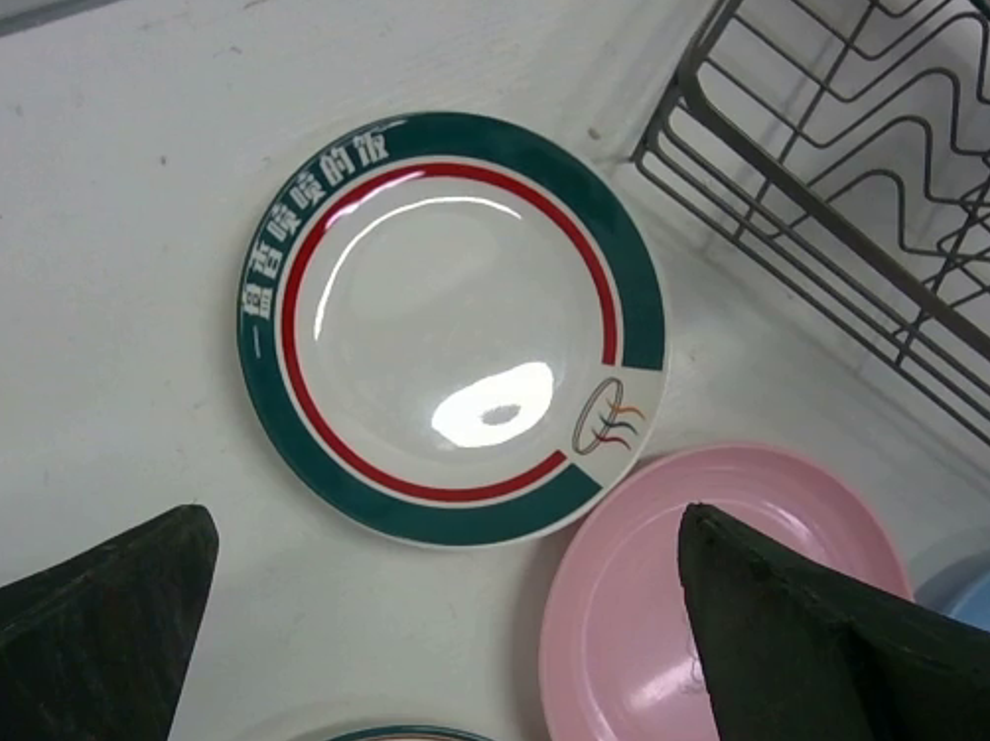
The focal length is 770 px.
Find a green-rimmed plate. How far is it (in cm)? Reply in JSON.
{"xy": [450, 330], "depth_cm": 36.1}
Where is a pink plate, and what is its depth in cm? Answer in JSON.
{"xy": [624, 633], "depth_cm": 37.0}
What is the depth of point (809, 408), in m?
0.401
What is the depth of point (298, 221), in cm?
33.6
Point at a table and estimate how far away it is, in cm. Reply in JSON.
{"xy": [34, 249], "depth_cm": 32.3}
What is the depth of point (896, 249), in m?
0.409
